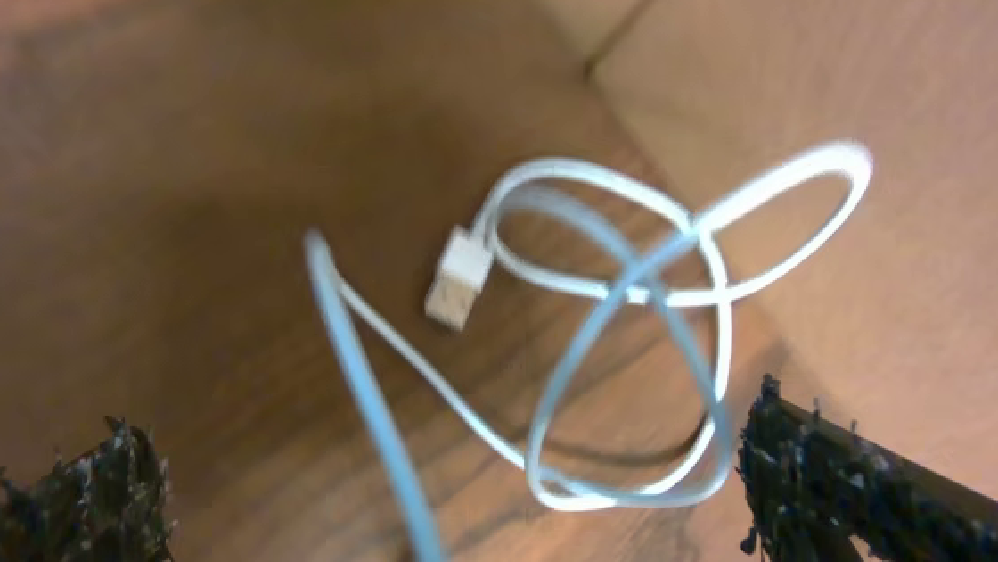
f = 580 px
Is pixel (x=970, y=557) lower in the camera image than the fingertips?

yes

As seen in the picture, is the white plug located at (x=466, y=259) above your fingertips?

yes

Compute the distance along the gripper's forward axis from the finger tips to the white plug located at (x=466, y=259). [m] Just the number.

0.078

